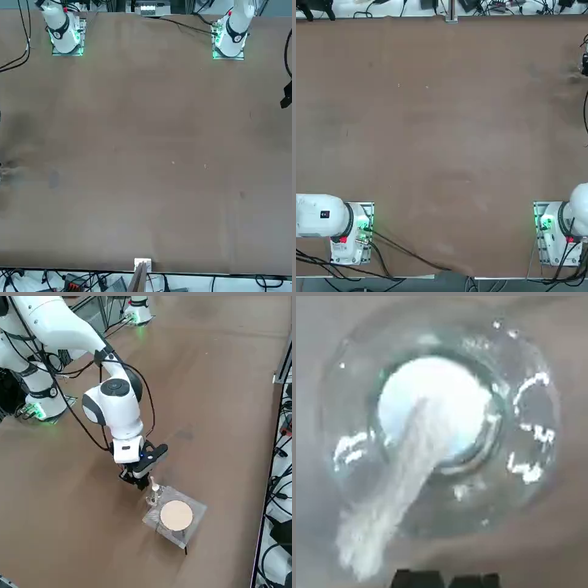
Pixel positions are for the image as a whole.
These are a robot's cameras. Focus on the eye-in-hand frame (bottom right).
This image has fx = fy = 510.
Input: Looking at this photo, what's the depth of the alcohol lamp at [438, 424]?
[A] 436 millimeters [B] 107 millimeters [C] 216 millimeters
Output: B
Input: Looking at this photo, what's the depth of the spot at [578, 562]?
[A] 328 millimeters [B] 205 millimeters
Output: B
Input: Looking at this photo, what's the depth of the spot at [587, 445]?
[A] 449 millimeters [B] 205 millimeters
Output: B
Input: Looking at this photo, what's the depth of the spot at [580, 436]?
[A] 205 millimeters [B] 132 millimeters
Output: A
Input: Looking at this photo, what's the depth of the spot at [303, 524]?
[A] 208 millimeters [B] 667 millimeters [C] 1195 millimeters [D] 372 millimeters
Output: A
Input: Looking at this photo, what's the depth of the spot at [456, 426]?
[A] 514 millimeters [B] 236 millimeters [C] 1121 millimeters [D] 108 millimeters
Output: D
